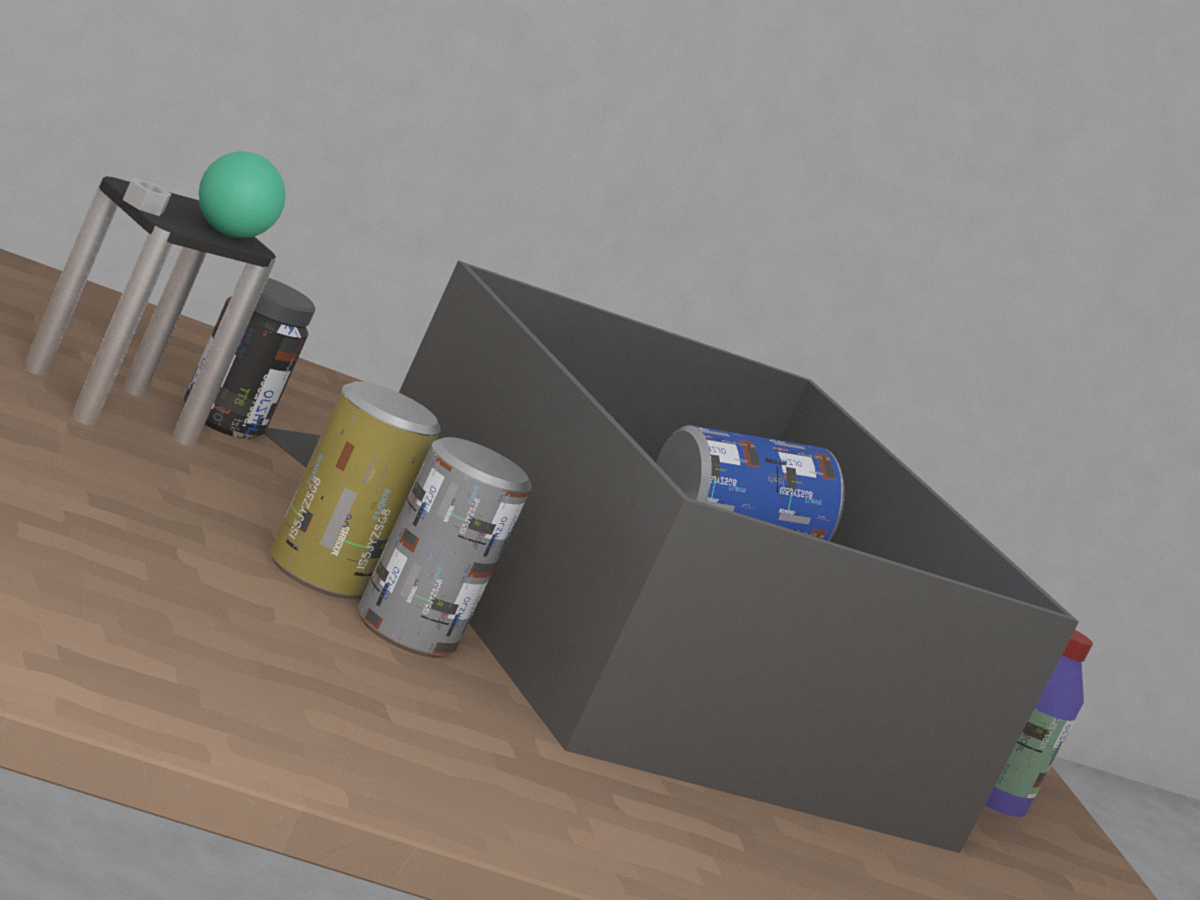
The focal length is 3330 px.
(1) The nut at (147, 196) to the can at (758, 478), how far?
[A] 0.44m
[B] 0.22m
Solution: [A]
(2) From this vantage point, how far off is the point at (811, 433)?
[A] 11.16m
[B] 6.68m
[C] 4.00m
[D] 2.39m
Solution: [D]
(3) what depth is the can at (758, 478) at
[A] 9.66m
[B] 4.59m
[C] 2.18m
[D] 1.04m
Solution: [C]
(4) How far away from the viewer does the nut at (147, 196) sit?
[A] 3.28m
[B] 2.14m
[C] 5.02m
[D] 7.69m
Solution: [B]
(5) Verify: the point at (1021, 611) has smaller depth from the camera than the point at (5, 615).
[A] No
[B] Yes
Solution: [A]
